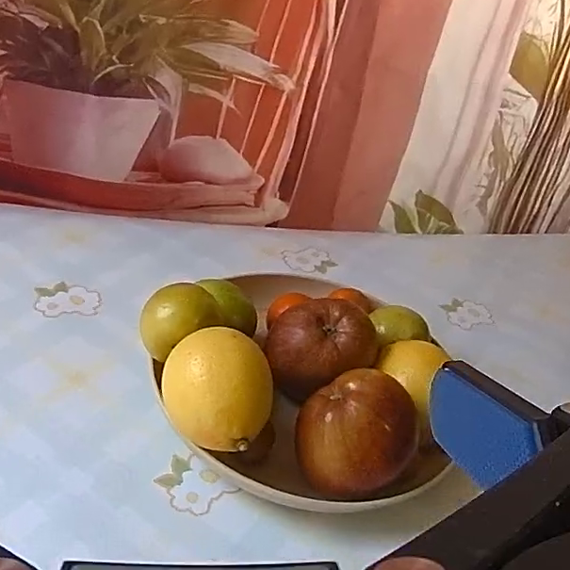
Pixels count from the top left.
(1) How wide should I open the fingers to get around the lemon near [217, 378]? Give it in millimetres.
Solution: 53 mm
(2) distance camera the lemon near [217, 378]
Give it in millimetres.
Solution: 323 mm
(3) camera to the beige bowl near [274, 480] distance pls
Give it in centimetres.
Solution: 34.5 cm
